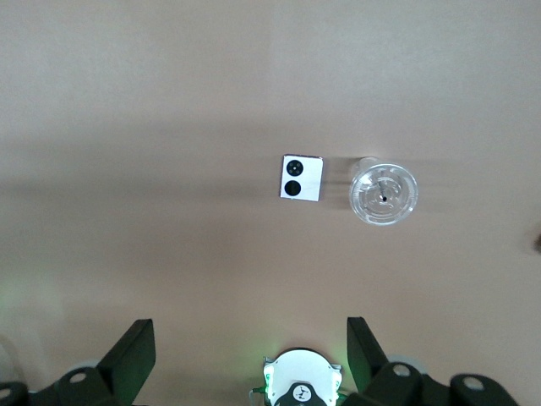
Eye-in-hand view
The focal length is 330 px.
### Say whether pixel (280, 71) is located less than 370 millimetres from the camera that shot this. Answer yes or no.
No

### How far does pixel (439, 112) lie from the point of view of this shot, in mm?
About 569 millimetres from the camera.

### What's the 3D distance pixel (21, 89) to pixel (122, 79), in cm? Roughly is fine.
I get 22 centimetres.

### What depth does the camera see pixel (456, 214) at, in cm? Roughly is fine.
Roughly 63 centimetres from the viewpoint.

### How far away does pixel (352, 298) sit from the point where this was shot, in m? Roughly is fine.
Approximately 0.71 metres.

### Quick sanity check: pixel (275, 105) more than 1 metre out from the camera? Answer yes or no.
No

